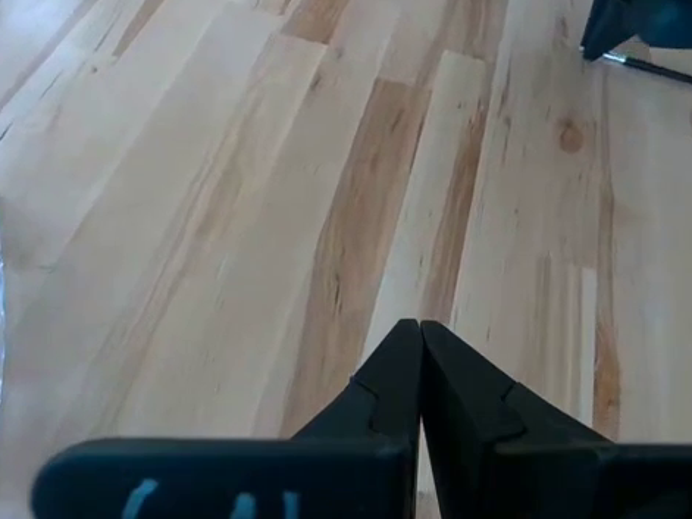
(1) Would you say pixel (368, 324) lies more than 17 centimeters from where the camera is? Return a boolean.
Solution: true
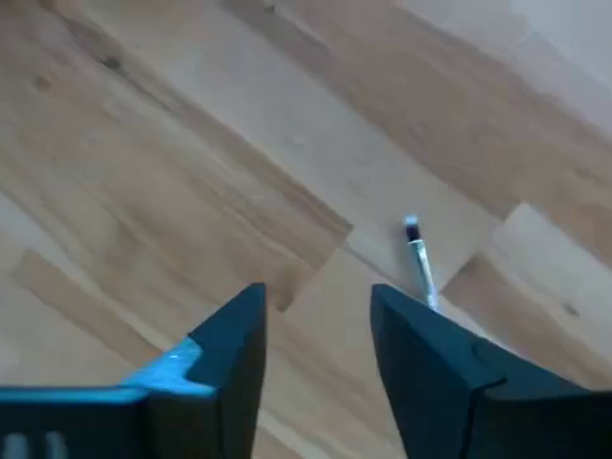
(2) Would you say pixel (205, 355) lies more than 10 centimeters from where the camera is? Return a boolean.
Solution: false
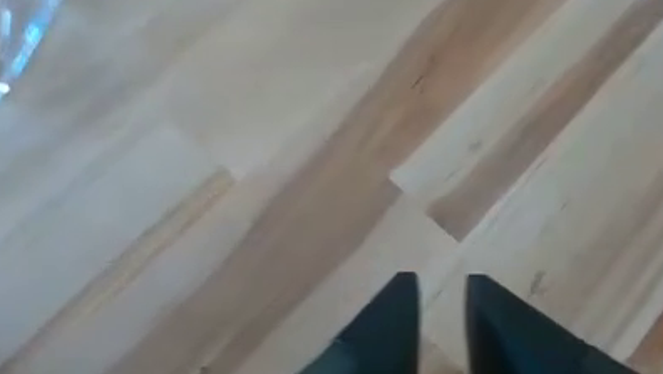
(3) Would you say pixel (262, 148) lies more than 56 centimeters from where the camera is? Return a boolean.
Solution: false
